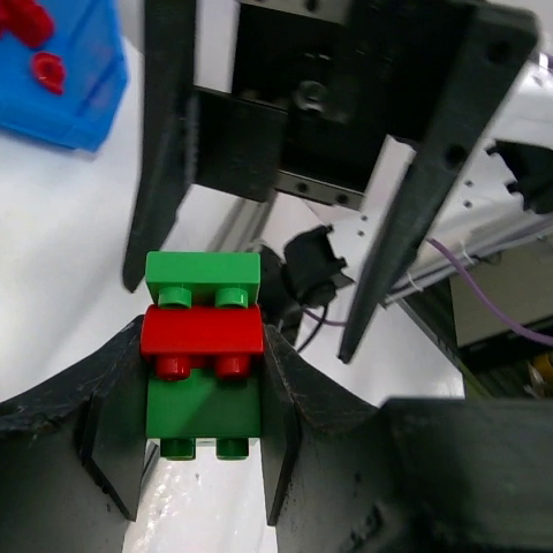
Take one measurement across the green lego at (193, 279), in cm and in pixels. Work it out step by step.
Physical size ~ 3.1 cm
Edge pixels: (146, 279), (259, 280)
Size in the image = sqrt((259 - 146)**2 + (280 - 279)**2) = 113 px
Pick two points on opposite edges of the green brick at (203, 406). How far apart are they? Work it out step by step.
Physical size ~ 1.8 cm
Edge pixels: (203, 369), (203, 438)
Size in the image = 438 - 369 = 69 px
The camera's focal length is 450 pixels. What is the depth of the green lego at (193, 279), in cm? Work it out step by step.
Depth = focal length * physical size / size in the image = 450 * 3.1 / 113 = 12.3 cm
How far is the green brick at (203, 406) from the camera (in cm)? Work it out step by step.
Depth = focal length * physical size / size in the image = 450 * 1.8 / 69 = 11.7 cm
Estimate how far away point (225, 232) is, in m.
0.677
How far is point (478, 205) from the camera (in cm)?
45.7
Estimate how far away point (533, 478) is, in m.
0.031
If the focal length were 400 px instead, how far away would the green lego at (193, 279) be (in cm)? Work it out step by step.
Depth = focal length * physical size / size in the image = 400 * 3.1 / 113 = 11.0 cm
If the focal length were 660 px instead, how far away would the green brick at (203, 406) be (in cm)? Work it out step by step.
Depth = focal length * physical size / size in the image = 660 * 1.8 / 69 = 17.2 cm
